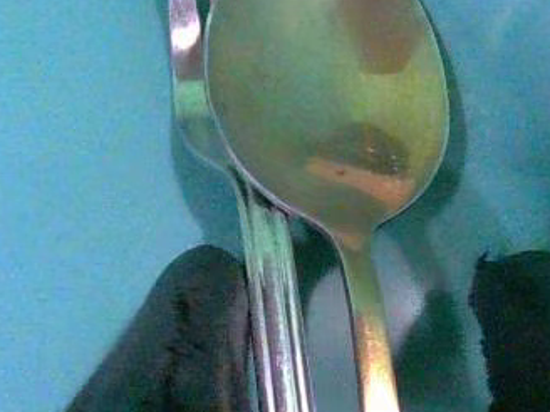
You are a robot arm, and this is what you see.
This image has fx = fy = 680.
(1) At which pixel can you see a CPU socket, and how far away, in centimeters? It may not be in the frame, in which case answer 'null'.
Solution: null
